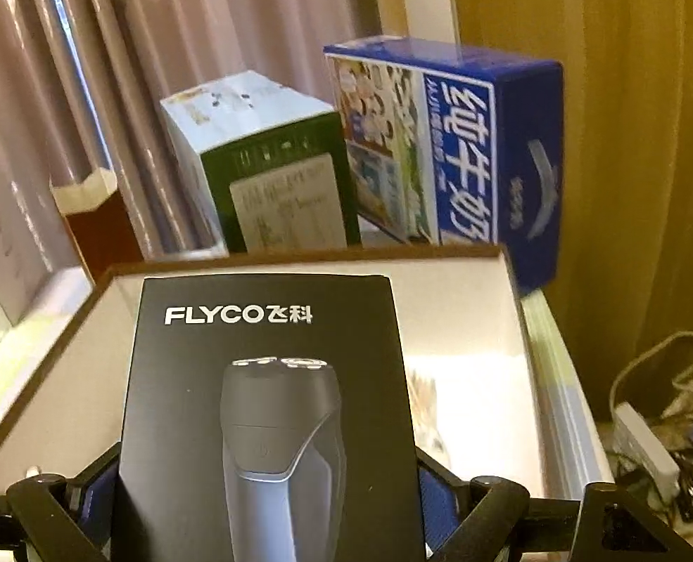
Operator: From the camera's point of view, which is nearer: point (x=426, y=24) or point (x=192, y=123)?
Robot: point (x=192, y=123)
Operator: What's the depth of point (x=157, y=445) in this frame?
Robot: 112mm
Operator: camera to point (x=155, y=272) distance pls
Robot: 437mm
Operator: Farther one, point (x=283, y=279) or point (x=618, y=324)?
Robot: point (x=618, y=324)
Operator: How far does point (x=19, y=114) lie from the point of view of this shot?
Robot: 1295mm
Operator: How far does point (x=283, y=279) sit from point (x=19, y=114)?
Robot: 1568mm
